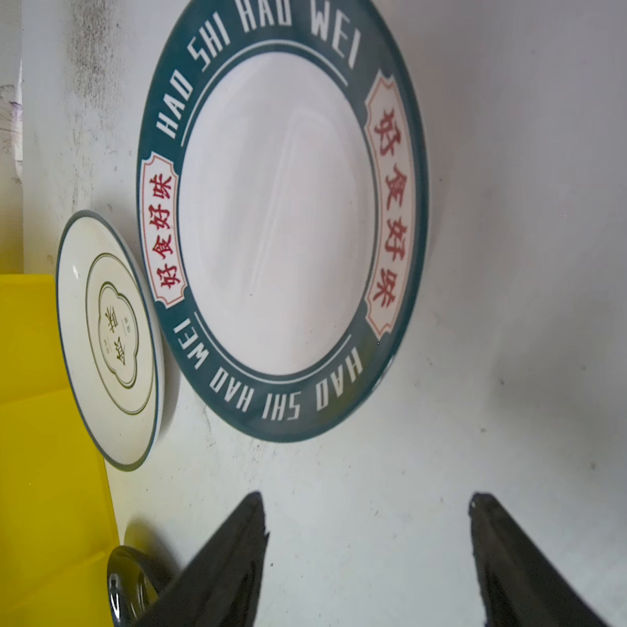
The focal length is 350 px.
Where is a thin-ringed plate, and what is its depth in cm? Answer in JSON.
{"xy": [112, 347], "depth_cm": 28.4}
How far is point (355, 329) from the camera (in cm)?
13.7
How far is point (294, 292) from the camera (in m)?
0.163
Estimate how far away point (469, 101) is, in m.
0.108
